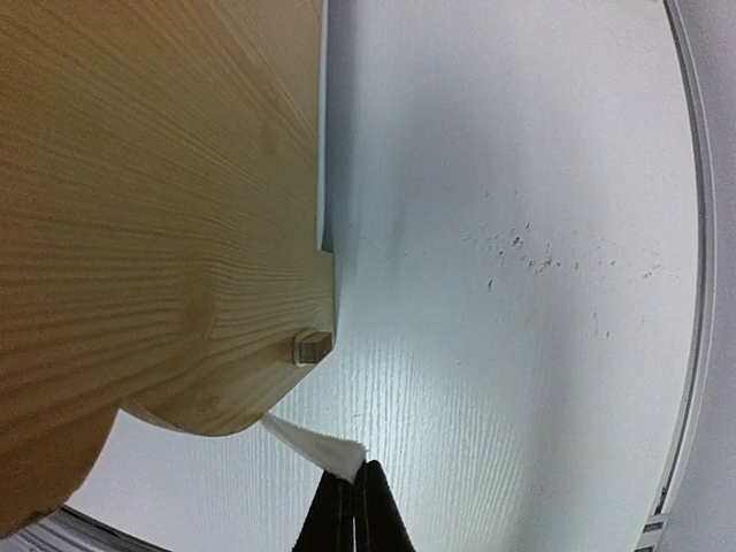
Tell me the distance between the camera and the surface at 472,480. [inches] 9.9 inches
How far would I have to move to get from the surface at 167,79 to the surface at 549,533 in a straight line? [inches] 14.0 inches
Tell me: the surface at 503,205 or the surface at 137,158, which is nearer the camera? the surface at 137,158
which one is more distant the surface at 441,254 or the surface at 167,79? the surface at 441,254
